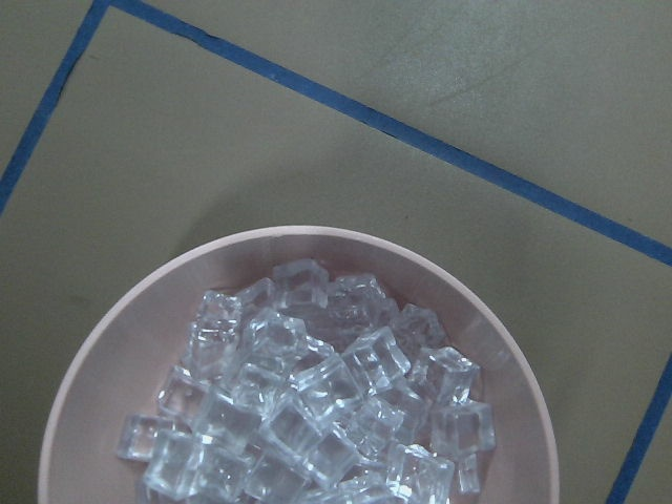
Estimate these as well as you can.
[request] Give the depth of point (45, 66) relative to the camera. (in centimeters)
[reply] 29.3 cm
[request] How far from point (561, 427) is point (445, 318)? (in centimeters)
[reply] 12.2 cm
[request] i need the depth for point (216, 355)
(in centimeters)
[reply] 24.1 cm
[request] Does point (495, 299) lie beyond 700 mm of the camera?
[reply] Nope
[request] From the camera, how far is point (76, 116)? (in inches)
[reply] 11.5 in
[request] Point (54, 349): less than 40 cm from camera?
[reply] Yep
